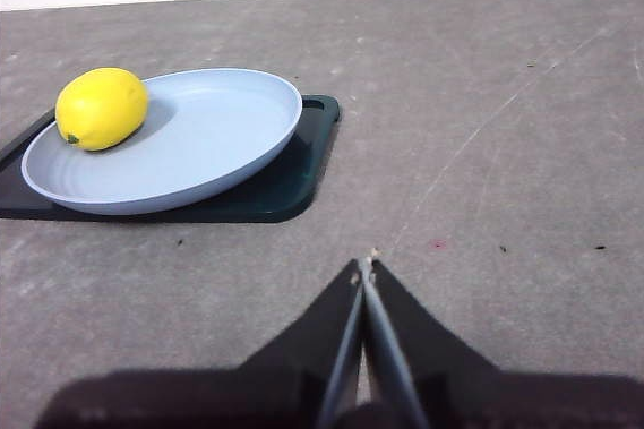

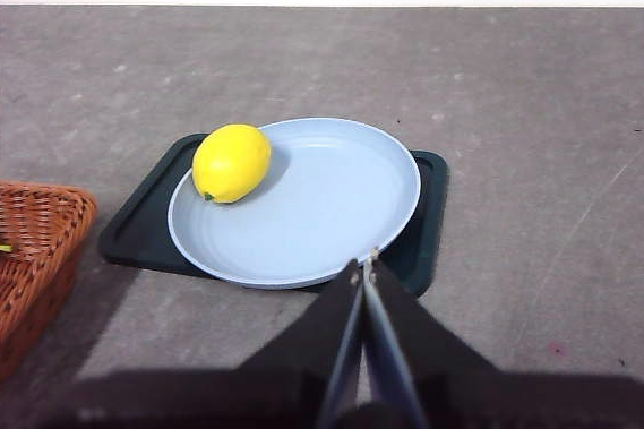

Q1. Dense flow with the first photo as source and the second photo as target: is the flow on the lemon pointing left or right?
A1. Right

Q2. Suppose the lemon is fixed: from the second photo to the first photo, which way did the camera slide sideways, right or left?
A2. Right

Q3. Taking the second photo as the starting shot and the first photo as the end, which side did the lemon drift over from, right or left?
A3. Right

